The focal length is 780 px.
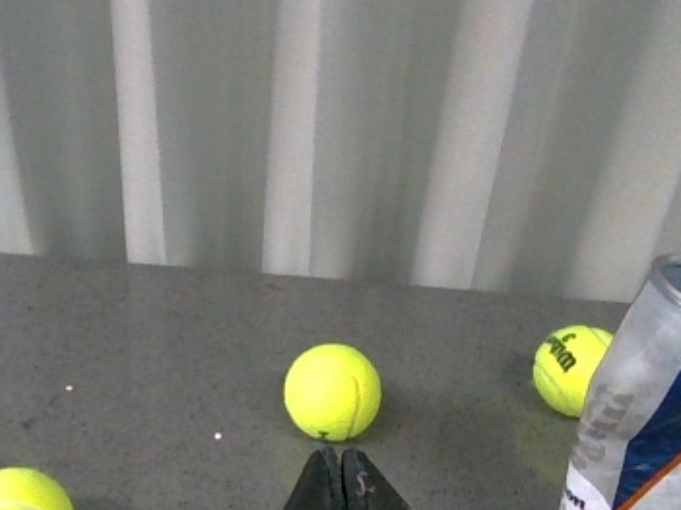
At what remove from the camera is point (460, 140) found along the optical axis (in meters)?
0.704

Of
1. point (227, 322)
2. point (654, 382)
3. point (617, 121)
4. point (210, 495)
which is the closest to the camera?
point (654, 382)

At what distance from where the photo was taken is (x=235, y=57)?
683mm

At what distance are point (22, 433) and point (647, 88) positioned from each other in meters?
0.578

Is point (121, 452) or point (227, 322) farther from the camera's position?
point (227, 322)

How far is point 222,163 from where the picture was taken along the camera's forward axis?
0.727 metres

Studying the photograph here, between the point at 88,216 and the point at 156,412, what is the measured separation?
286 millimetres

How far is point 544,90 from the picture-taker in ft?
2.270

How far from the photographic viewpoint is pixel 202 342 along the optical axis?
638mm

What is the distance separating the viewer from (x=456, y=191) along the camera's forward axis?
72.4 centimetres

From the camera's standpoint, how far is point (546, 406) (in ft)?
1.999

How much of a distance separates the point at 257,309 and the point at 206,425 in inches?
6.86

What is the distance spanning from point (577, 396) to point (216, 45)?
411 millimetres

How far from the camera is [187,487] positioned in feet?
1.570

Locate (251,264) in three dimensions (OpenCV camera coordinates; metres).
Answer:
(-0.090, 0.010, 0.771)

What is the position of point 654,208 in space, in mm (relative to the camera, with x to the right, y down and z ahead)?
(280, -40, 733)

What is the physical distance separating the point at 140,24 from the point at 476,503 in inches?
17.80

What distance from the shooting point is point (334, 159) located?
70.4 centimetres

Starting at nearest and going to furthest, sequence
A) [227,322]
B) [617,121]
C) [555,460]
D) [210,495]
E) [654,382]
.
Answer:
[654,382] → [210,495] → [555,460] → [227,322] → [617,121]

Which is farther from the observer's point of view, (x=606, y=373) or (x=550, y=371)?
(x=550, y=371)

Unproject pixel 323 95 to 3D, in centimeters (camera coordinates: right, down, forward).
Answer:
(-1.6, -13.3, 66.9)

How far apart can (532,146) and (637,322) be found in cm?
38.6

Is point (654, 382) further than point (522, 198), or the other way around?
point (522, 198)
